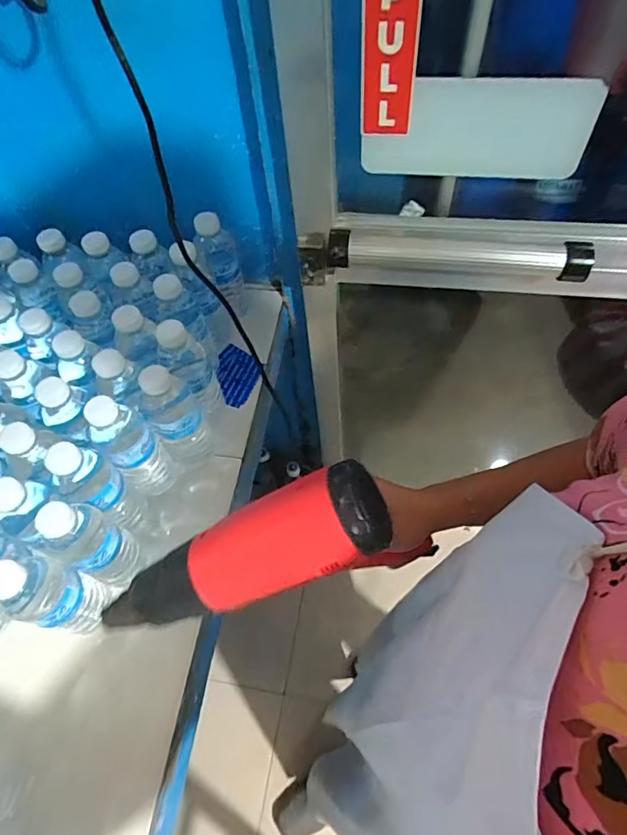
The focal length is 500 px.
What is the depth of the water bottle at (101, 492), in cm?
53.3
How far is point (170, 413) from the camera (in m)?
0.548
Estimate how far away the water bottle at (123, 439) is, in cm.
55.6
